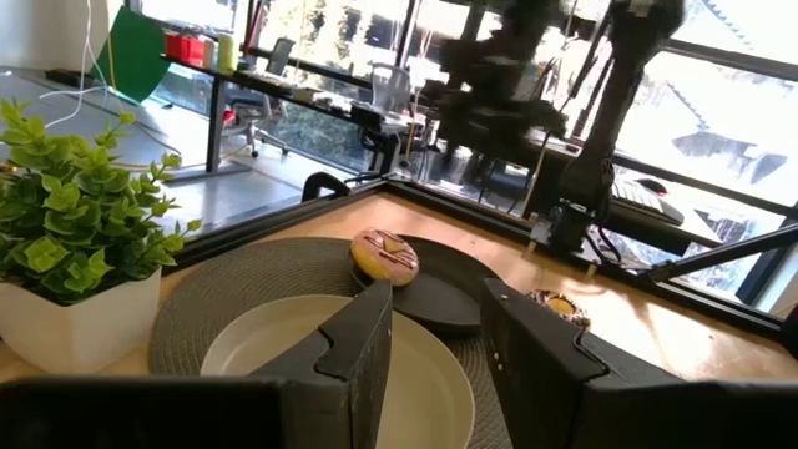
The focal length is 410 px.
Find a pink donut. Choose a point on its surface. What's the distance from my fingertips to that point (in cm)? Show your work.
Where the fingertips would meet: pixel (440, 299), depth ≈ 11.0 cm
Pink donut: pixel (383, 255), depth ≈ 44.8 cm
Forward = object depth − fingertip depth = 44.8 − 11.0 = 33.8 cm
Right of the fingertips ≈ -3.2 cm
Down from the fingertips ≈ 1.0 cm
Total distance = √(forward² + right² + down²) = √(33.8² + (-3.2)² + 1.0²) = 34.0 cm
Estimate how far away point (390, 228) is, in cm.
64.7
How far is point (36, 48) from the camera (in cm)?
381.0
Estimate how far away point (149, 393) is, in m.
0.034
